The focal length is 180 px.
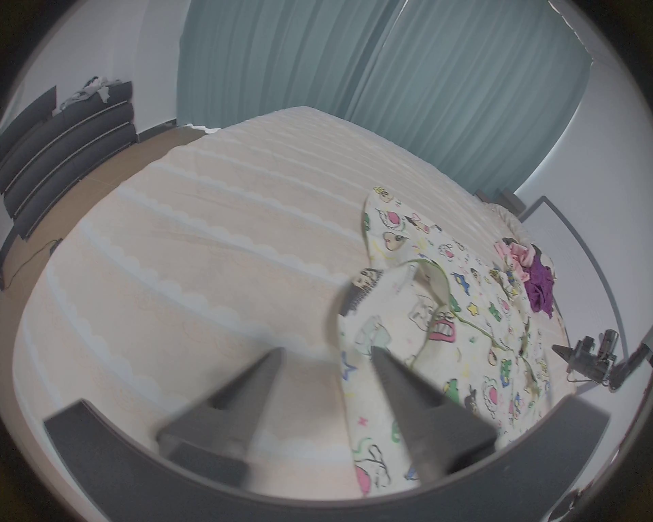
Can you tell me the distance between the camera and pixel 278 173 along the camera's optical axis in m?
0.273

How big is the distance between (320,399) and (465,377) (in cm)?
18.4

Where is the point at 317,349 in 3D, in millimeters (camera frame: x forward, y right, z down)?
(137, -6, 74)

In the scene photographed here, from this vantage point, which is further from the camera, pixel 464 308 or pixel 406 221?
pixel 406 221

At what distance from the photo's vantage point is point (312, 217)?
0.757 ft

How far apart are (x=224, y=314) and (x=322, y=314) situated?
8.5 cm

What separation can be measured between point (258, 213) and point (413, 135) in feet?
4.843

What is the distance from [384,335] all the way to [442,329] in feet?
0.246

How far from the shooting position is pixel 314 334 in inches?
5.65

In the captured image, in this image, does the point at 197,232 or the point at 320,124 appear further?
the point at 320,124

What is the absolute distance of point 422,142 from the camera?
3.638ft

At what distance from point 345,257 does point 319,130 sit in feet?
1.808

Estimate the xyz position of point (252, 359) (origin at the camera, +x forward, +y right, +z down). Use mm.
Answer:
(116, -54, 75)

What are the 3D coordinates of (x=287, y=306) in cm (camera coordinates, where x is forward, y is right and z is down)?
(15.1, -3.3, 4.0)

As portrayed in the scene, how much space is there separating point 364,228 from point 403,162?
1.920 feet

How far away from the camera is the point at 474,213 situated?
641 mm

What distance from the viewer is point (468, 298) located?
24.3 centimetres

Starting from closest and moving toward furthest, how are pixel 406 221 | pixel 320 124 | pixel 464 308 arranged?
pixel 464 308, pixel 406 221, pixel 320 124

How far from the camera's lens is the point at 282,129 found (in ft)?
1.407

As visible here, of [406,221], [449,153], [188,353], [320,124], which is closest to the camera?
[188,353]

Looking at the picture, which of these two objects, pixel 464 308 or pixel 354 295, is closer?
pixel 354 295

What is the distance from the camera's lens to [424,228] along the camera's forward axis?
1.016 feet

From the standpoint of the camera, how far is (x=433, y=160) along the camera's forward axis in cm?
119.3
